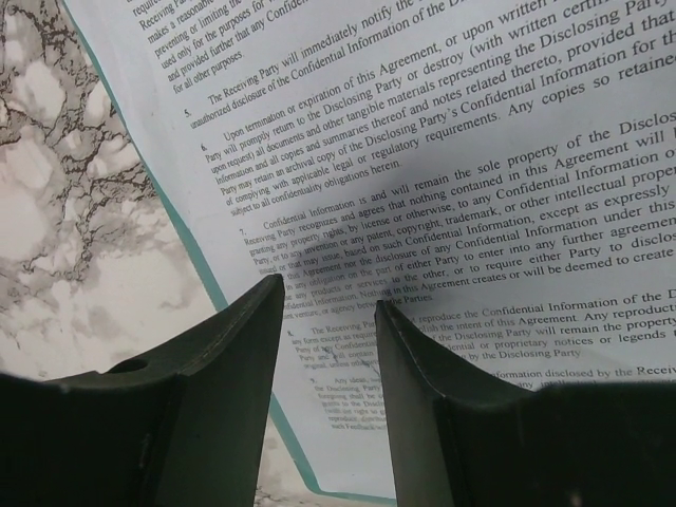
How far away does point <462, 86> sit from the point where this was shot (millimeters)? About 110 mm.
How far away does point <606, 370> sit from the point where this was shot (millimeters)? About 129 mm.
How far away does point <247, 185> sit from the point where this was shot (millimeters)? About 152 mm.
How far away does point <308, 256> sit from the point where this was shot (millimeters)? About 155 mm.
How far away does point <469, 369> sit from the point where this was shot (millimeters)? About 85 mm.
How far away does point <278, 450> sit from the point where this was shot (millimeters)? About 221 mm.
